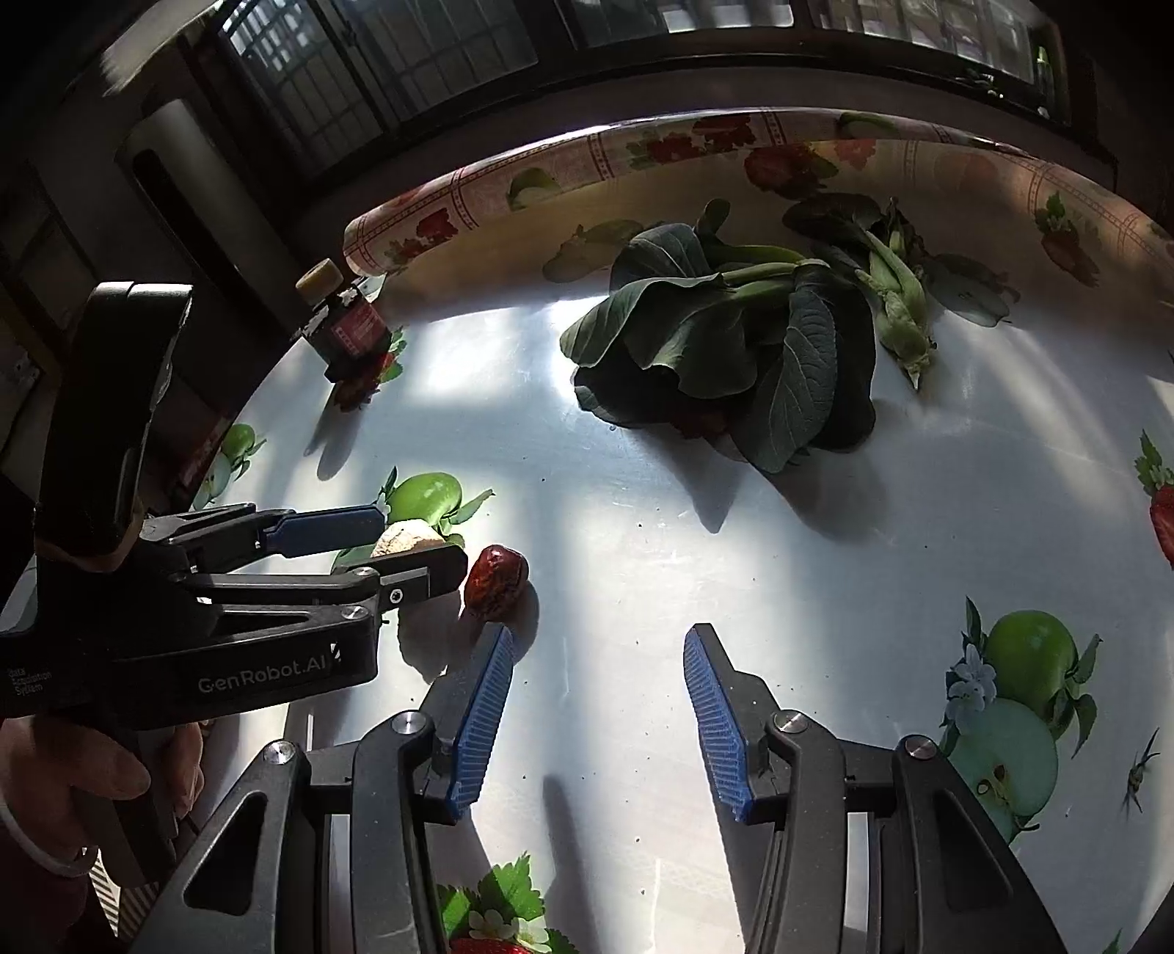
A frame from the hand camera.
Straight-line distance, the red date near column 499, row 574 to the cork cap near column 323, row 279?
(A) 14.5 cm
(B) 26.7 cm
(B) 26.7 cm
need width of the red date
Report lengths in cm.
2.0 cm
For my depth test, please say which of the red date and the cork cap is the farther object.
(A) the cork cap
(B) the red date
(A) the cork cap
